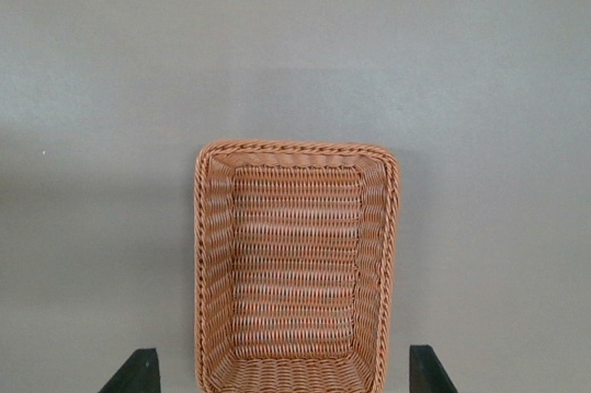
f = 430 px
* **fingertips → the basket at <294, 265>:** 40.9 centimetres
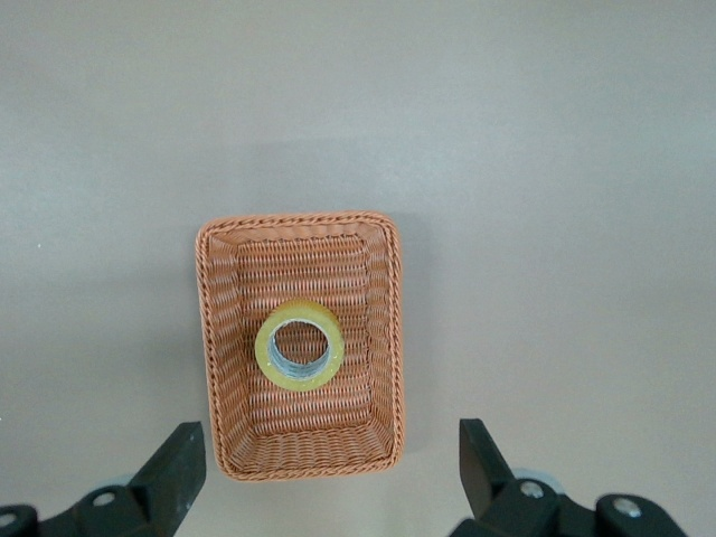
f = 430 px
* **fingertips → the tape at <299, 346>:** 43.4 centimetres
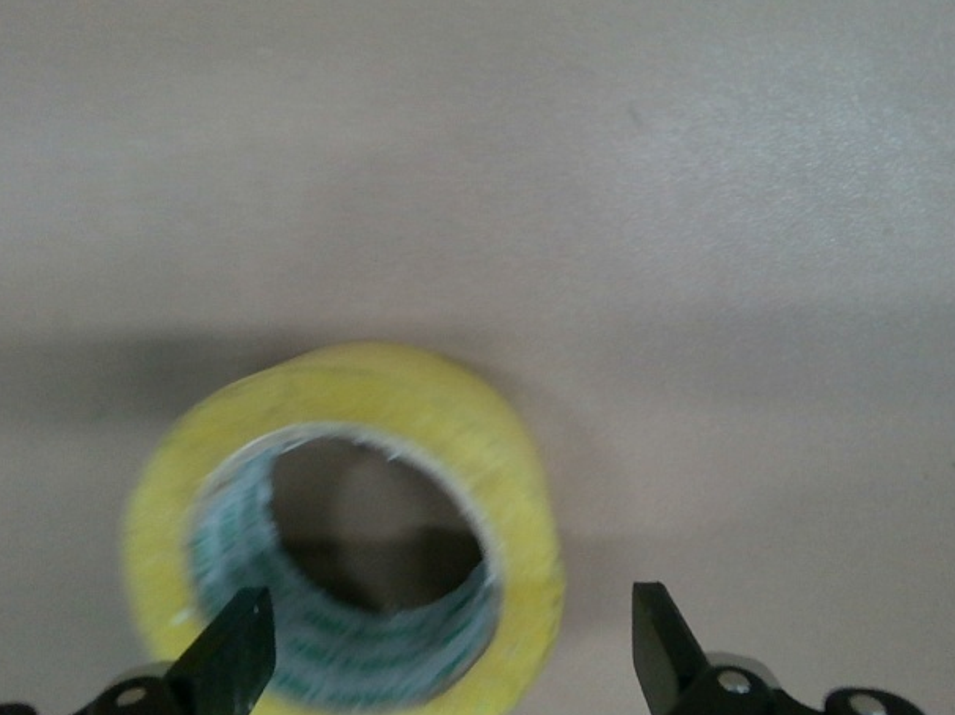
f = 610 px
* **fingertips → the tape at <460, 419>:** 5.6 centimetres
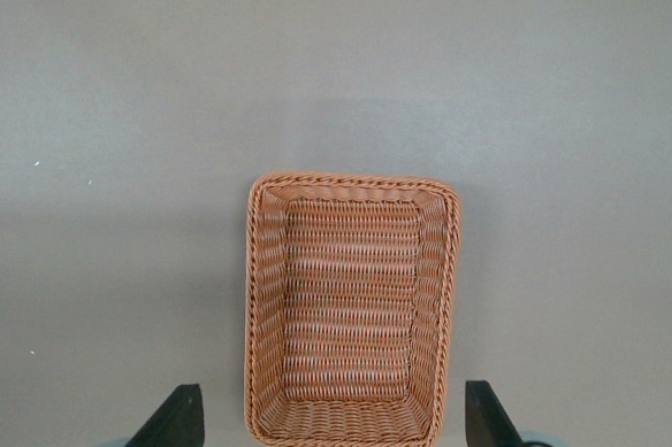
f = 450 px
* **fingertips → the empty basket at <350, 311>:** 41.7 centimetres
